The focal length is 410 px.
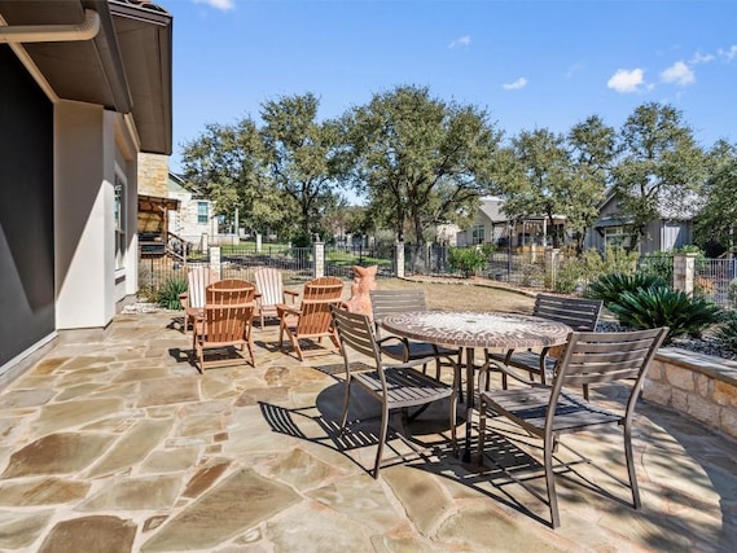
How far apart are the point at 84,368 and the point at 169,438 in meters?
2.39

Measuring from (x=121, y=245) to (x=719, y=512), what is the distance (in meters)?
9.63

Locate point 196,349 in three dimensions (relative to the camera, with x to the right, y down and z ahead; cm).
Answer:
(-212, 89, 505)

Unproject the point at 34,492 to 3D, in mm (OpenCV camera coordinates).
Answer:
(-1796, 1160, 2195)

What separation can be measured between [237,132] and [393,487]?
21239 millimetres

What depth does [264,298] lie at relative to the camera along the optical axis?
7.07 metres

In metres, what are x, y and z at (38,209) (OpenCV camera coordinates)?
(-3.85, -0.79, 4.77)

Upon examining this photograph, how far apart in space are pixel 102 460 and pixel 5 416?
1.33 meters

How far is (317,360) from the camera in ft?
16.5

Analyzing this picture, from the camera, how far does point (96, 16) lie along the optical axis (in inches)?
128

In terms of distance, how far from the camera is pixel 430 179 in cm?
1781

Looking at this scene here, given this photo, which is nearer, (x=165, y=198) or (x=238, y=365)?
(x=238, y=365)

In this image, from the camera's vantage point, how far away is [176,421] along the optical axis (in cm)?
317

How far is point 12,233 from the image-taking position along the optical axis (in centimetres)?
402

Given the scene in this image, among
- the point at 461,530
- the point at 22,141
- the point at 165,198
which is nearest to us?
the point at 461,530

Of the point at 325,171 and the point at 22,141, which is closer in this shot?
the point at 22,141

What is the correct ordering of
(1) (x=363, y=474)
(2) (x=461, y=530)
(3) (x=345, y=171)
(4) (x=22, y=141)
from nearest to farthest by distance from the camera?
(2) (x=461, y=530) → (1) (x=363, y=474) → (4) (x=22, y=141) → (3) (x=345, y=171)

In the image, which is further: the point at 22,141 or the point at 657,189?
the point at 657,189

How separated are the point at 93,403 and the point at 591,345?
3.82 meters

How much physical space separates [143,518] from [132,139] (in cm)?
836

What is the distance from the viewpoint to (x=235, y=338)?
15.4 ft

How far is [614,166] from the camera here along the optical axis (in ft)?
78.3

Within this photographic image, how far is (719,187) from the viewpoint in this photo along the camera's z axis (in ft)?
52.9
